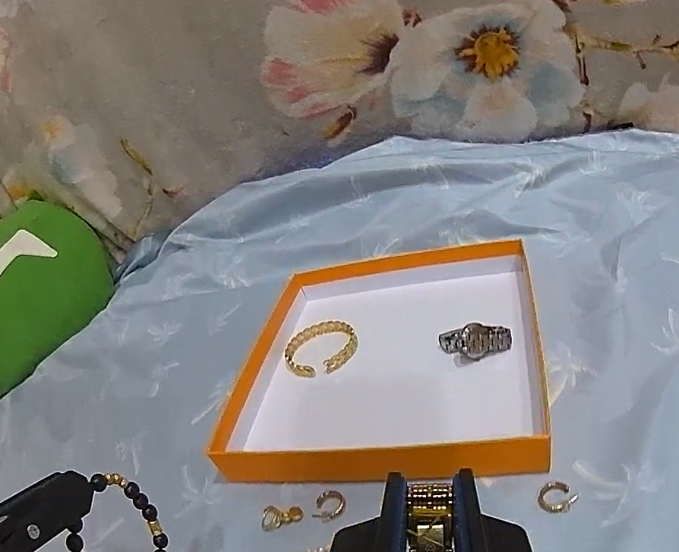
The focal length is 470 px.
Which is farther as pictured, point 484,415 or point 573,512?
point 484,415

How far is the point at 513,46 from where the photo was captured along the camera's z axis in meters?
0.451

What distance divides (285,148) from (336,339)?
0.313 m

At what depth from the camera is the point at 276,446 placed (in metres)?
0.301

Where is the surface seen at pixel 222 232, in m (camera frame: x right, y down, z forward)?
(-0.151, -0.059, 0.598)

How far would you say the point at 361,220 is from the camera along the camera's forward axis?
500 millimetres

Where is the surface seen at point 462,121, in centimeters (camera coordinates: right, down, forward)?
(13.7, -18.8, 52.9)

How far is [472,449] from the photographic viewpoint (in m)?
0.217

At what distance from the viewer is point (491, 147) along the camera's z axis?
1.604ft

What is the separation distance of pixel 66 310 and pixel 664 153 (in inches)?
31.36

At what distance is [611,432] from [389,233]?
0.305 metres

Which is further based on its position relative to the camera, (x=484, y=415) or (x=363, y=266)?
(x=363, y=266)

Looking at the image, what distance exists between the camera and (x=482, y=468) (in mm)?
224

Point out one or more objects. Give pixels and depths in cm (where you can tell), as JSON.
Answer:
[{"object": "black bead bracelet", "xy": [122, 550]}, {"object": "gold watch", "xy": [431, 550], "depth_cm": 10.2}]

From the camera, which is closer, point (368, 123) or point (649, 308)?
point (649, 308)

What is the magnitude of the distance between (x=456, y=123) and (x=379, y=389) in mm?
357

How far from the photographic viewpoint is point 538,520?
194mm

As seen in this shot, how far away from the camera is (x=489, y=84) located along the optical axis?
48.9 centimetres
